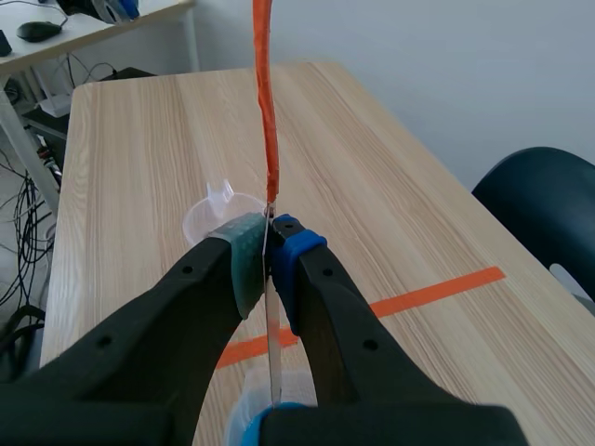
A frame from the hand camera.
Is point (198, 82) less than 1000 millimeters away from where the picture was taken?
yes
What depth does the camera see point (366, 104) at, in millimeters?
about 760 millimeters
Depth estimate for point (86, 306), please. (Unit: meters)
about 0.404 meters
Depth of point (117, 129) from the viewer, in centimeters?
about 64.8 centimeters
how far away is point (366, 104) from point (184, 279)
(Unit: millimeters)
about 742 millimeters
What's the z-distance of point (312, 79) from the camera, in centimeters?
about 82.8 centimeters
